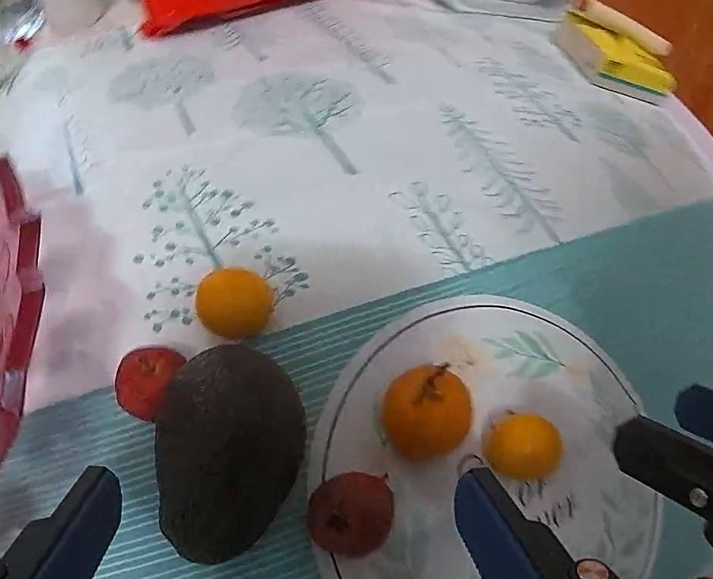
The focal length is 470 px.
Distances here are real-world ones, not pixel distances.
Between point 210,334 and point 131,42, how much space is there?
1.079ft

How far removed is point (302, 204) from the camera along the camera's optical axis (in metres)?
0.271

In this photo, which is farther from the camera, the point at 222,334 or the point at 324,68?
the point at 324,68

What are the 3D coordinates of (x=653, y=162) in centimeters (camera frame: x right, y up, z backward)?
(30.8, 13.7, -39.9)

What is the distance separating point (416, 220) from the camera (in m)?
0.280

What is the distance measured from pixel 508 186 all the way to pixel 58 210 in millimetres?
298

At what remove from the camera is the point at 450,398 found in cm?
18.5

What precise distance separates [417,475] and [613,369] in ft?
0.474

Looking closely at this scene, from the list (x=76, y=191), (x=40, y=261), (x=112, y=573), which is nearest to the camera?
(x=112, y=573)

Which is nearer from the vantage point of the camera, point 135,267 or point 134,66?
point 135,267

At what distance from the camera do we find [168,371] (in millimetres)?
176

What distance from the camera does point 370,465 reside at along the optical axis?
0.642ft

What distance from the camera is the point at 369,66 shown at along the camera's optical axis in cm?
37.6

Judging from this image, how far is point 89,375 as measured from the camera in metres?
0.192

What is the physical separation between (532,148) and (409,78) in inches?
4.63

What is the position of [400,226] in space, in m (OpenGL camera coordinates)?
(0.026, 0.038, -0.275)

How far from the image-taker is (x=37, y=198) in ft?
0.802

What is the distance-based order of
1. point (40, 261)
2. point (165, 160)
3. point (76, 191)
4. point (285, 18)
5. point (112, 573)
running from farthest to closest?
point (285, 18), point (165, 160), point (76, 191), point (40, 261), point (112, 573)

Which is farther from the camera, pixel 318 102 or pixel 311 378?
pixel 318 102

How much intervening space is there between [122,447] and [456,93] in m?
0.365

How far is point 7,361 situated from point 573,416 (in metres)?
0.261

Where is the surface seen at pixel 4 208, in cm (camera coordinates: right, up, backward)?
(-15.0, 4.1, -16.0)

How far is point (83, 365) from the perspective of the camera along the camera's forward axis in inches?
7.65
